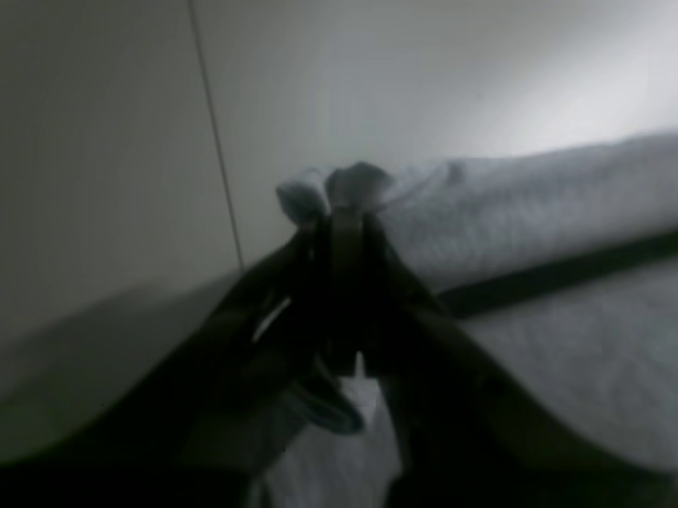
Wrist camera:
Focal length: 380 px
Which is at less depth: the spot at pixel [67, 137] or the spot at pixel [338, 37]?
The spot at pixel [67, 137]
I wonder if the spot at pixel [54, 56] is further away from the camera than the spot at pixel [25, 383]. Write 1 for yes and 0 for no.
1
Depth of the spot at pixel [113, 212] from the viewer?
137mm
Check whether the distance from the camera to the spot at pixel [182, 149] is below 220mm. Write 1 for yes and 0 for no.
1
